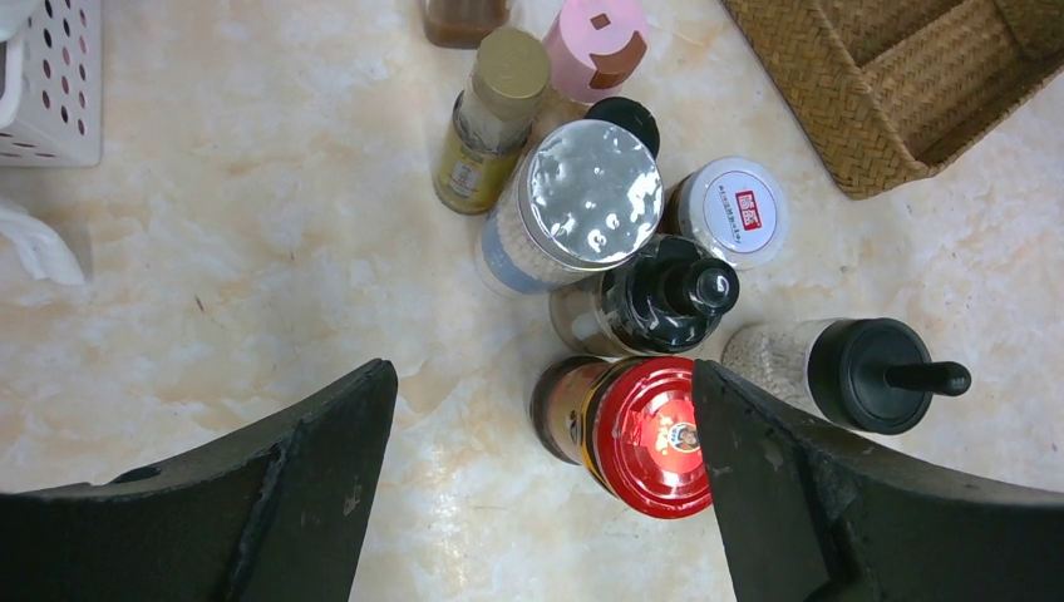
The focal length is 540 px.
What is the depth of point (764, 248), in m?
0.29
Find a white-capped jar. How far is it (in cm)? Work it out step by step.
Position in the image: (725, 212)
Opposite edges: (681, 183), (785, 236)
Size in the image = √((785 − 681)² + (236 − 183)²) = 117 px
Real size ≈ 6.4 cm
Depth = focal length × real size / size in the image = 540 × 6.4 / 117 = 29.5 cm
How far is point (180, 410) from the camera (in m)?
0.30
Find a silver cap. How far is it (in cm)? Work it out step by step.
Position in the image: (592, 195)
Opposite edges: (540, 144), (641, 245)
Size in the image = √((641 − 540)² + (245 − 144)²) = 143 px
Real size ≈ 5.5 cm
Depth = focal length × real size / size in the image = 540 × 5.5 / 143 = 20.8 cm
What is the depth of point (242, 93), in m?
0.32
